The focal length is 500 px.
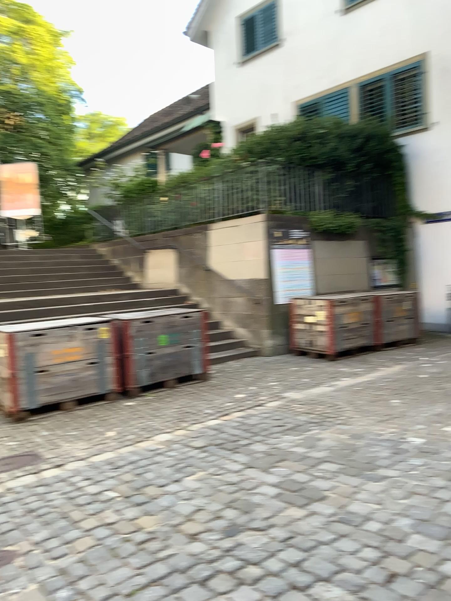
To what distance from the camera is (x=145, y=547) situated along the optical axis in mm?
2596

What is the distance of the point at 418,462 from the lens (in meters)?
3.37

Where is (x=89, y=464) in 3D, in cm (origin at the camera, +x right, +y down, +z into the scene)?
(-105, 132, 387)

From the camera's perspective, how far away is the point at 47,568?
247 cm

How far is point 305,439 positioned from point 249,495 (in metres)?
1.08

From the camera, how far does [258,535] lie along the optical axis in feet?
8.49

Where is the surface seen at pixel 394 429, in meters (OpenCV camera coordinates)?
(1.40, 1.12, 4.11)

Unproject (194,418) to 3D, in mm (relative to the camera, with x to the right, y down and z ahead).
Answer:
(-294, 1231, 4961)

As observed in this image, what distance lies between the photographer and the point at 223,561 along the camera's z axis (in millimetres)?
2381

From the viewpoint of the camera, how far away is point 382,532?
2500 mm

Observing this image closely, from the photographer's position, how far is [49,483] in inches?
140

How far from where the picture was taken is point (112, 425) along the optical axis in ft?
16.2

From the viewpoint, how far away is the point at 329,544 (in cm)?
243

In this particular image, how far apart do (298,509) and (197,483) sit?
790mm
